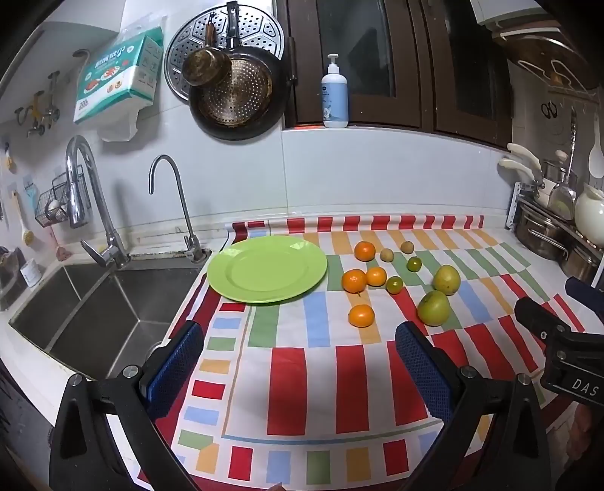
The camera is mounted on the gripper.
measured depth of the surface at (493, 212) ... 0.530 meters.
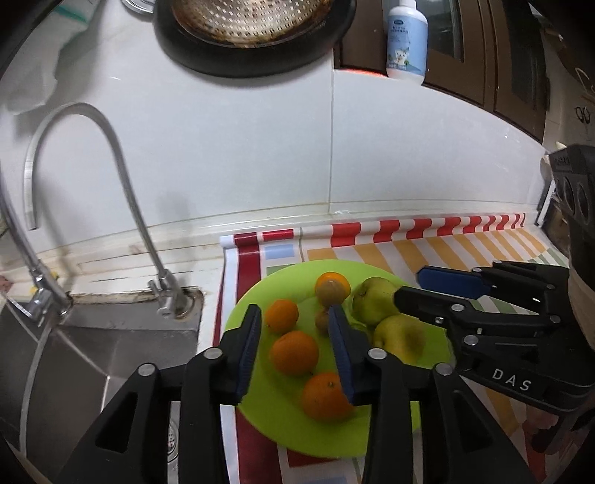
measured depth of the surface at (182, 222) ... 0.298 meters.
